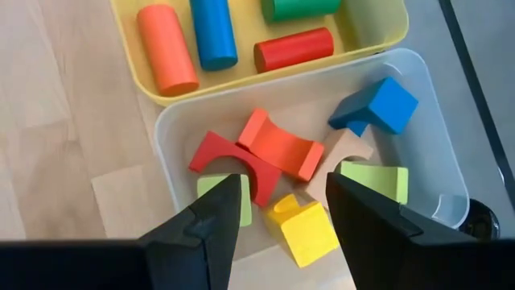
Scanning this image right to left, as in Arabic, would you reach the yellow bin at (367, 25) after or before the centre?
before
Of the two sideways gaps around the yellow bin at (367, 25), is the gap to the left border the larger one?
yes
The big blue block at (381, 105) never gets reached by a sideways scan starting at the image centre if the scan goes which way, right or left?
left
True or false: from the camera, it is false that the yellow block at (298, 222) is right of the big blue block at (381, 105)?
true
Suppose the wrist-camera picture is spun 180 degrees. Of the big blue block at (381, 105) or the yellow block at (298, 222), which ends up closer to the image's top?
the yellow block
